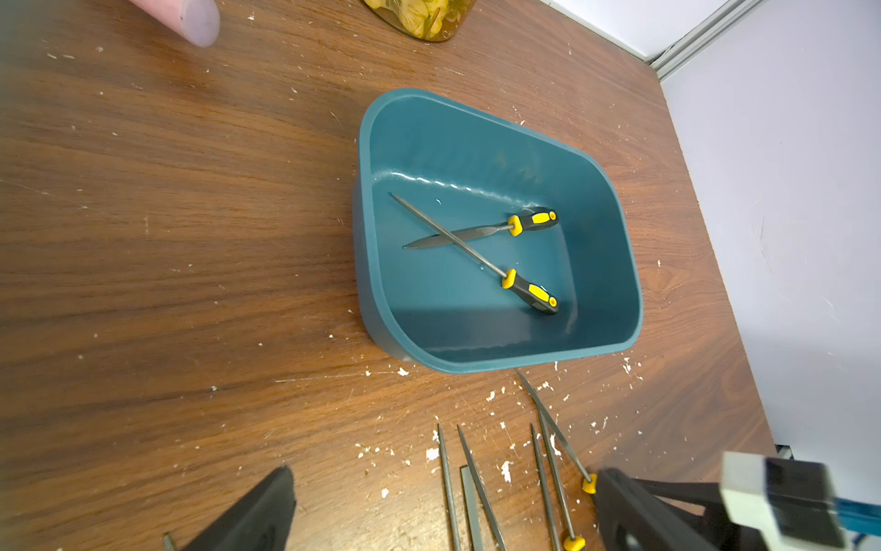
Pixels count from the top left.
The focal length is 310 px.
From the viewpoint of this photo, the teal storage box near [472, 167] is 10.2in away.
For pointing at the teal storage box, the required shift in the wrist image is up.
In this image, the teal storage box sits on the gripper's right.
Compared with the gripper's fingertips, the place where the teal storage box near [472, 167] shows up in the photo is higher.
